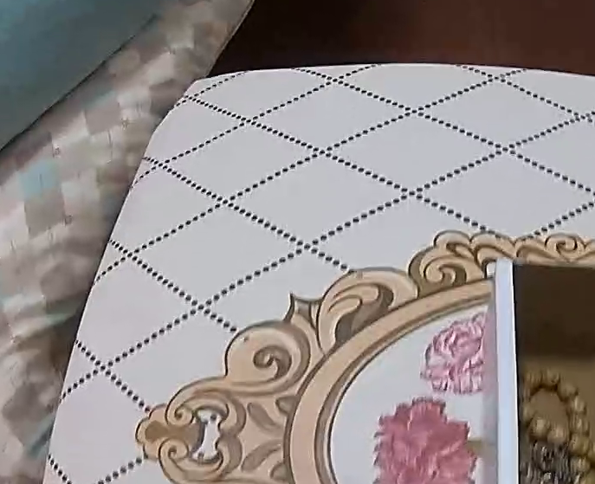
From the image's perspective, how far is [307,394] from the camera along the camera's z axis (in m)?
0.230

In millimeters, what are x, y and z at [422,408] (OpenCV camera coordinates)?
(52, 71, 214)

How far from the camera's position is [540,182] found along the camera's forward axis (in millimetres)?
269

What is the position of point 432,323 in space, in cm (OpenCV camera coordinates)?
(6.2, 3.7, 23.6)

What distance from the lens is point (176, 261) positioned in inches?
11.43

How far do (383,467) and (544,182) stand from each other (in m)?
0.175

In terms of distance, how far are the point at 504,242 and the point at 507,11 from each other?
1.086 m

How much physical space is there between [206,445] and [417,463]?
0.313ft

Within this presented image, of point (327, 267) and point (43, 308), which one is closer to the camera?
point (327, 267)

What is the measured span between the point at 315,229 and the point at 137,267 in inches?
4.09

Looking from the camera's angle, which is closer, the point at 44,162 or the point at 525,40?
the point at 44,162

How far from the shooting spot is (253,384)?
0.239 m

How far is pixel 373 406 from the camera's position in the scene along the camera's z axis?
220 mm

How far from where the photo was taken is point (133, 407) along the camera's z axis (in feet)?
0.809

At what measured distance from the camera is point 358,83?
13.54 inches

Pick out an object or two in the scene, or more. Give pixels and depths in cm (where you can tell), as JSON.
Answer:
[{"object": "wooden bead bracelet", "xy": [587, 461]}, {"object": "table", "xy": [426, 148], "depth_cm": 29.8}]

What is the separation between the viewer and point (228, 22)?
0.505 meters

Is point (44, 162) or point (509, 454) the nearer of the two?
point (509, 454)
